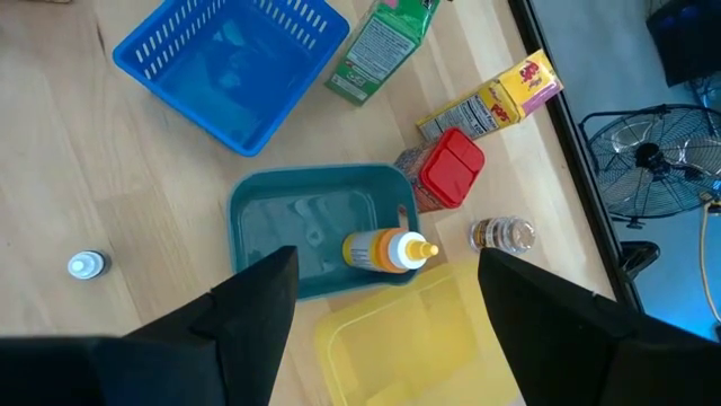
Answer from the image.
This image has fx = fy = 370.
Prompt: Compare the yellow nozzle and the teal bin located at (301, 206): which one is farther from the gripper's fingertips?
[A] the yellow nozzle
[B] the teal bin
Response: B

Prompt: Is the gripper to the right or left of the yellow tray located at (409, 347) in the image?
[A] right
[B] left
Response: B

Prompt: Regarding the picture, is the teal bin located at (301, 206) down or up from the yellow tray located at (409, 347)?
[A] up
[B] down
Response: A

